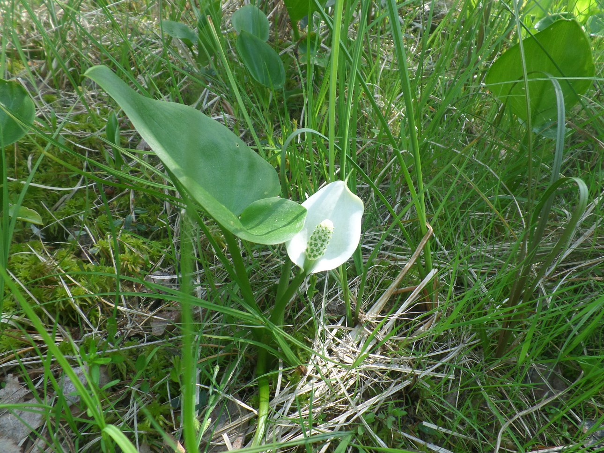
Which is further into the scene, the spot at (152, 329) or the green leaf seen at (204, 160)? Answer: The spot at (152, 329).
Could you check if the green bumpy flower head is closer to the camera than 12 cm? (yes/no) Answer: No.
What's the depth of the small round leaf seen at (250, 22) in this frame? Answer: 46.1 cm.
